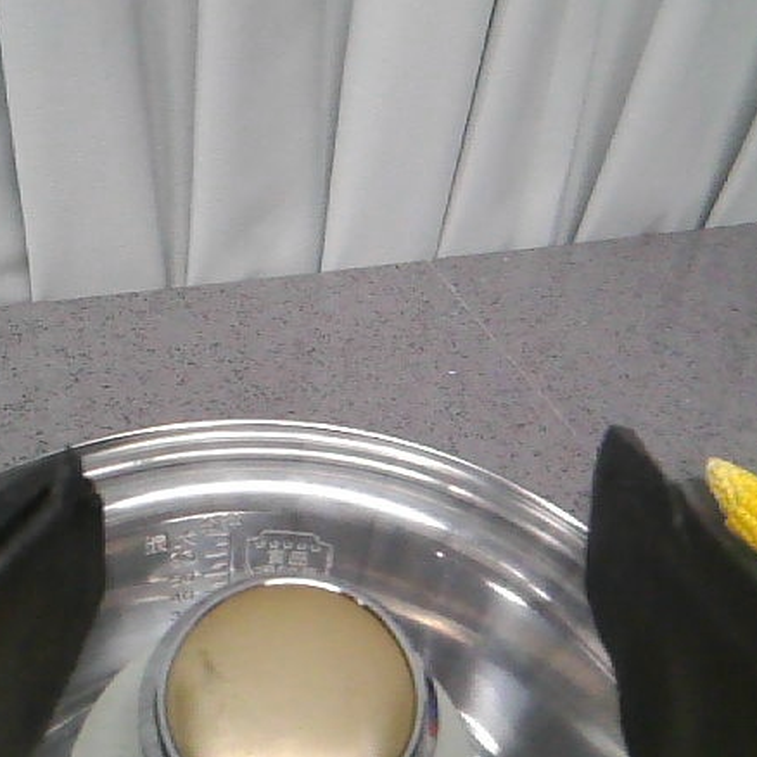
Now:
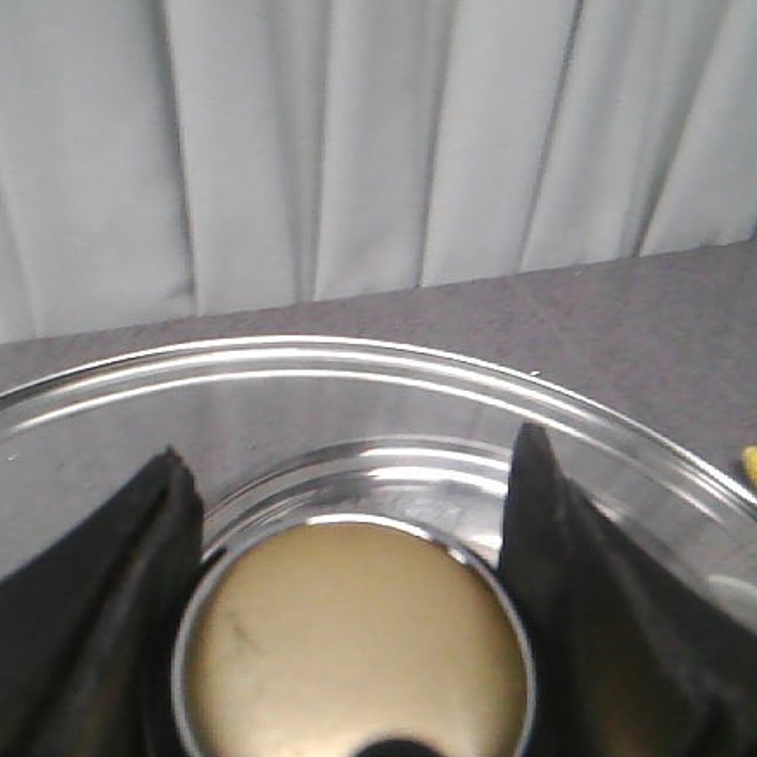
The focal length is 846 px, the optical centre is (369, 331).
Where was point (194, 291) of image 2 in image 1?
[27, 272]
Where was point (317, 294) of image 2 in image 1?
[189, 278]
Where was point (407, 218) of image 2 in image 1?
[301, 186]
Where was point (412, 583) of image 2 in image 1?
moved
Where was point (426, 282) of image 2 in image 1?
[326, 265]
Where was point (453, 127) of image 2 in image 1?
[354, 70]
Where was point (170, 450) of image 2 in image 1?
moved
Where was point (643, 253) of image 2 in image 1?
[579, 239]
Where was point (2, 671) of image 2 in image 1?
on the gripper
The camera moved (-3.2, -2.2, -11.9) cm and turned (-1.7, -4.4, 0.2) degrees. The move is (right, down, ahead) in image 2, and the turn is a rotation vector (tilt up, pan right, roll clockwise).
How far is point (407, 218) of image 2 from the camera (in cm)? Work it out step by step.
In image 1: (301, 186)
Lens distortion: small
With the camera's turn undone = (301, 186) rotated by (1.7, 4.4, -0.2) degrees = (365, 161)
Disparity in y = 161 - 218 = -57 px
Pixels from centre = 161 - 331 = -170 px
Depth = (focal length * move down - pixels from centre * move ahead) / disparity = (846 * (-2.2) - (-170) * (-11.9)) / (-57) = (-1861.2 - 2023) / (-57) = -3884.2 / (-57) = 68.1 cm
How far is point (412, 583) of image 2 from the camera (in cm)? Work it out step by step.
In image 1: it moved, so can't triangulate
Estimated depth: about 10.0 cm
